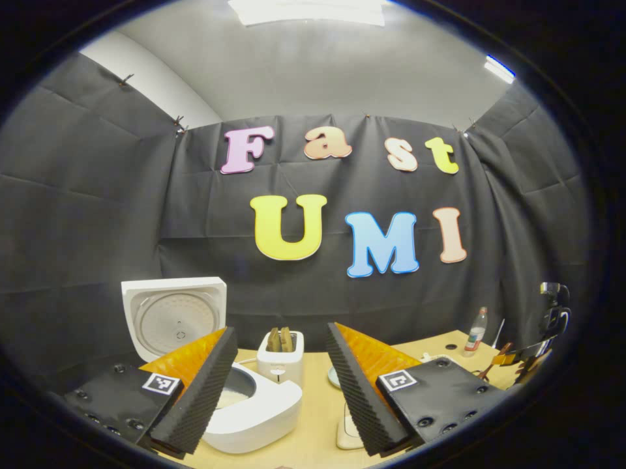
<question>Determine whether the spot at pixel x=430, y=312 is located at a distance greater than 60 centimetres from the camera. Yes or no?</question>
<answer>yes</answer>
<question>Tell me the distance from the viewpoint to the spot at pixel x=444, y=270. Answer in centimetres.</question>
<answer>92.6</answer>
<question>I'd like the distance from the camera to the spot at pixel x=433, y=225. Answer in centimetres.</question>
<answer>96.9</answer>
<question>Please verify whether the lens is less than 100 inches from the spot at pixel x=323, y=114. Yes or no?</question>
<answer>yes</answer>
